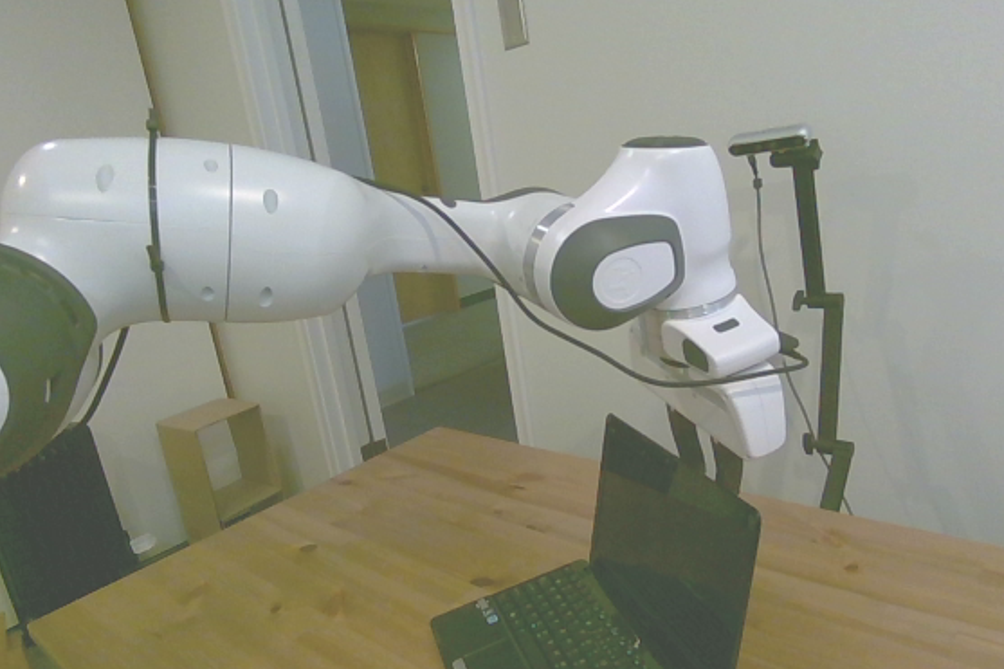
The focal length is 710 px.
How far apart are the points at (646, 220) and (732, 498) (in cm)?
29.4
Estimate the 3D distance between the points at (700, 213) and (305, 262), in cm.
29.2
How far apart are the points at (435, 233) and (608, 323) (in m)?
0.158
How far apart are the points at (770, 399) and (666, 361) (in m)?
0.101
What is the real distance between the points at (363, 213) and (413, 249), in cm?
11.2
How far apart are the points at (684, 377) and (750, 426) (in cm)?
9.6
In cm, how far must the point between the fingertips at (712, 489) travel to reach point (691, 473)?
2.8
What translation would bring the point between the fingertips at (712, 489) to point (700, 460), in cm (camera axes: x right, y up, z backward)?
-0.9, 2.6, -1.7
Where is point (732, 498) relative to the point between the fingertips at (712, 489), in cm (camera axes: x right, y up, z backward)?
1.0, -0.1, 3.6
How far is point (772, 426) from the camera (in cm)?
56.6
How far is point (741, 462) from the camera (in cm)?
64.5
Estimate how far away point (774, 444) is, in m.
0.572
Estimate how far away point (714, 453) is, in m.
0.647
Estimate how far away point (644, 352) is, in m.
0.701
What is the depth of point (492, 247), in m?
0.599
